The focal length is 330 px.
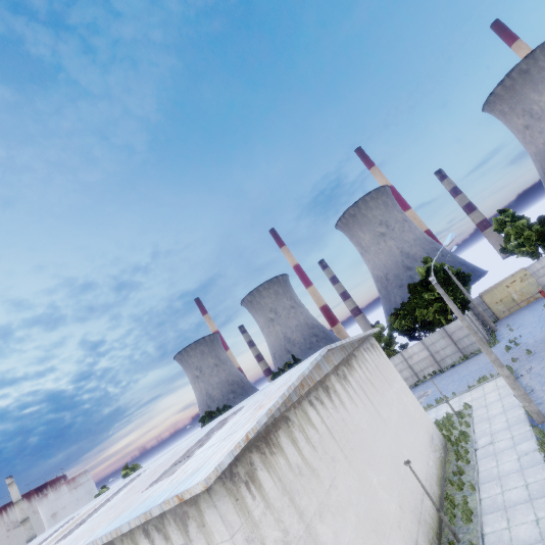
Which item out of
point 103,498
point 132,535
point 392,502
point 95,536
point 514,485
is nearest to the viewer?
point 132,535

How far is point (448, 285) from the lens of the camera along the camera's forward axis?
129 feet

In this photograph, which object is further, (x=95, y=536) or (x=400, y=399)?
(x=400, y=399)

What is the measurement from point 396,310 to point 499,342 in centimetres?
1338

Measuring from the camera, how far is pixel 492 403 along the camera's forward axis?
803 inches

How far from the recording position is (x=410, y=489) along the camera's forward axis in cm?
1341

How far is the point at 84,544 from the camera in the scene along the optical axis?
381 inches

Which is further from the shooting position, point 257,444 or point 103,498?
point 103,498

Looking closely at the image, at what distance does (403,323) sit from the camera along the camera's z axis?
127 ft

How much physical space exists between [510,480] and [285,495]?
11.2 metres

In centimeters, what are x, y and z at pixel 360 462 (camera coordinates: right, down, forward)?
(343, 736, 1214)

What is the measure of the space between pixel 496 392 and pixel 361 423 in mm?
14008

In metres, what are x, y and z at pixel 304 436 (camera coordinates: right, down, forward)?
(1.14, 5.62, 10.89)

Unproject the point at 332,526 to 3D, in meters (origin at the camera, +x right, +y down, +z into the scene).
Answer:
(1.80, 7.52, 9.34)

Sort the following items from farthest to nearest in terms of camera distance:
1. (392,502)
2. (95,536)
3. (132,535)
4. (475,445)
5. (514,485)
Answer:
(475,445)
(514,485)
(392,502)
(95,536)
(132,535)

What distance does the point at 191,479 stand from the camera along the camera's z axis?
312 inches

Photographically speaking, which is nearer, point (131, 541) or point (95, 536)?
point (131, 541)

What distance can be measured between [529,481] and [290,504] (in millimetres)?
10972

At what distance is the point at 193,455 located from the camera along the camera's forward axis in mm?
11201

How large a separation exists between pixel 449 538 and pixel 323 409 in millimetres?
7477

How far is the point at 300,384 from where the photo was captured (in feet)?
41.2

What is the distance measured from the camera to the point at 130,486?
1591 cm

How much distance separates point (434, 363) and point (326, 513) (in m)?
30.2
